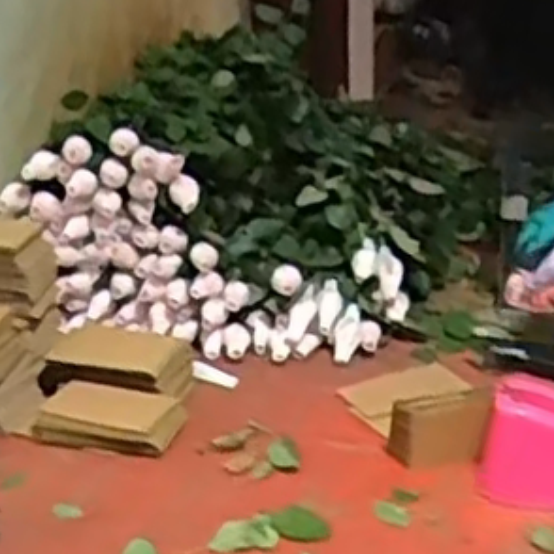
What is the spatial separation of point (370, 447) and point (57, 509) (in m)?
0.346

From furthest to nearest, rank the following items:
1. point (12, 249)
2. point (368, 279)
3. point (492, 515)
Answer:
point (368, 279) → point (12, 249) → point (492, 515)

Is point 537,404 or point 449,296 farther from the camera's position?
point 449,296

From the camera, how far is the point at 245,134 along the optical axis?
171.7 cm

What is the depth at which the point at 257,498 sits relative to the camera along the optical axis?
114.9 cm

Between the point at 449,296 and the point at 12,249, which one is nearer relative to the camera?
the point at 12,249

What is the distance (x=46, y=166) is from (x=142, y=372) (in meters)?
0.328

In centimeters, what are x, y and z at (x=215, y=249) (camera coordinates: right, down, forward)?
(-8.0, -3.6, 148.9)

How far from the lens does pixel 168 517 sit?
1.113 m

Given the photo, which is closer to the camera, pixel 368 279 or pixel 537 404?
pixel 537 404

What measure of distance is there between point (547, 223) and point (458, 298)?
0.157 m

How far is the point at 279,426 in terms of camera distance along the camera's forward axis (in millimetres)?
1283

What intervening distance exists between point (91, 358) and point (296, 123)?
1.987ft

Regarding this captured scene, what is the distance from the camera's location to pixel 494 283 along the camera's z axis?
1609mm

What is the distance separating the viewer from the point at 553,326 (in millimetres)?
1500

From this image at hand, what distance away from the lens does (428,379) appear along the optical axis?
53.73 inches

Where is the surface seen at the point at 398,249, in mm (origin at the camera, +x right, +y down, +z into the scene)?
(164, -36, 1550)

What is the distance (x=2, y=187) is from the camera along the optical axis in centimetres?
150.9

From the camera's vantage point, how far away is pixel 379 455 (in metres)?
1.221

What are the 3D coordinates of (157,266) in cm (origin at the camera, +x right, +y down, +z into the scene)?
(-15.6, -1.3, 147.4)

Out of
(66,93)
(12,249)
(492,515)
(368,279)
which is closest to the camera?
(492,515)

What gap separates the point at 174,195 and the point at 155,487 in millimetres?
450

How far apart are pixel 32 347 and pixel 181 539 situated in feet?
1.131
